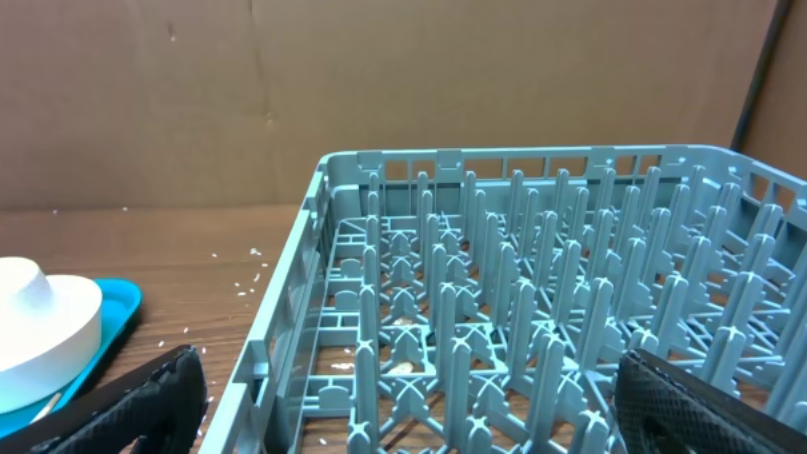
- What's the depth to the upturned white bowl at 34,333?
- 29.3cm.
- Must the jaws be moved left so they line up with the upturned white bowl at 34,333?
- Yes.
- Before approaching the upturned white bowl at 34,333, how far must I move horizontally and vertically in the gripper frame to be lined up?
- Left 25.7cm; down 12.6cm.
